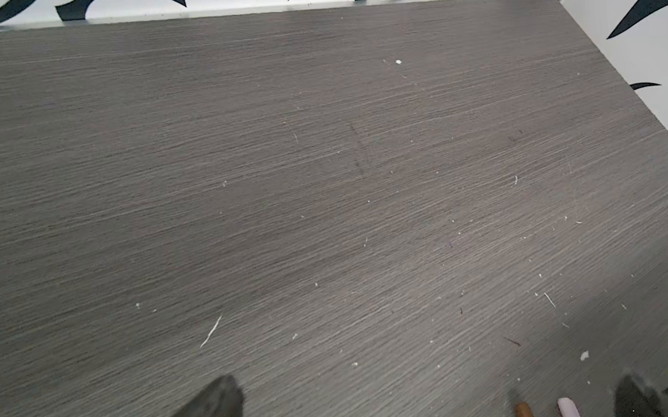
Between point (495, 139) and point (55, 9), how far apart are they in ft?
1.67

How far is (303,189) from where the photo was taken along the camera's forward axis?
399mm

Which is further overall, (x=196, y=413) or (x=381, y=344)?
(x=381, y=344)

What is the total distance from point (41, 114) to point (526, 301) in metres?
0.48

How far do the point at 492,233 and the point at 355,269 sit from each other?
6.12 inches

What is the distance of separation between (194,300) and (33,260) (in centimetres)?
11.6

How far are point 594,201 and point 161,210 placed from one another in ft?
1.56

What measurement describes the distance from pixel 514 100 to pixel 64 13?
0.54 metres

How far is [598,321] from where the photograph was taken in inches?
14.21

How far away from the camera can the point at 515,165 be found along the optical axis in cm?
44.2

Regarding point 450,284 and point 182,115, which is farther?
point 182,115

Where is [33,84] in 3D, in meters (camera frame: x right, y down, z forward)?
(-0.266, -0.110, 0.423)

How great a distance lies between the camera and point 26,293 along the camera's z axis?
341 mm

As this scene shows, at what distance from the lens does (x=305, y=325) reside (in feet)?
1.12

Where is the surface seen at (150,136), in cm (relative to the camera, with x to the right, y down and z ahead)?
(-16.5, -6.6, 41.1)

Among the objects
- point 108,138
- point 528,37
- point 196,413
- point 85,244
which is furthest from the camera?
point 528,37

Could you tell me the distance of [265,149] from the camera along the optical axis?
1.364ft

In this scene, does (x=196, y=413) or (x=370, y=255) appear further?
(x=370, y=255)

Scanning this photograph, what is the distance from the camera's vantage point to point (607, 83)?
0.54 meters

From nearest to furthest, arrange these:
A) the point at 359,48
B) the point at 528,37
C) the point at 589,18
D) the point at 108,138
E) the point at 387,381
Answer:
the point at 387,381 < the point at 108,138 < the point at 359,48 < the point at 528,37 < the point at 589,18

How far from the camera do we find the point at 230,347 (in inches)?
13.02

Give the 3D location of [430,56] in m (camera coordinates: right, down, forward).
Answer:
(0.137, -0.201, 0.514)

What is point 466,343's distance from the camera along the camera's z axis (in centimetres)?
34.2
